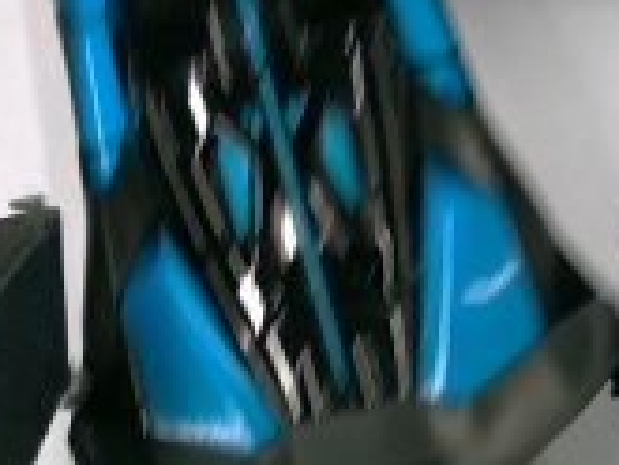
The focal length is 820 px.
Operator: How long would a straight line from the blue toy car seen at column 294, row 200 to the spot at column 594, row 226 be? Tell me briefly.
Robot: 6.2 cm
Operator: Please tell me whether the spot at column 290, row 140 or the spot at column 594, row 226 is farther from the camera. Tell me briefly.
Robot: The spot at column 594, row 226 is farther.
Operator: How far is the blue toy car seen at column 294, row 200 from where the picture was taken? Tell me briefly.
Robot: It's roughly 10.2 cm from the lens.
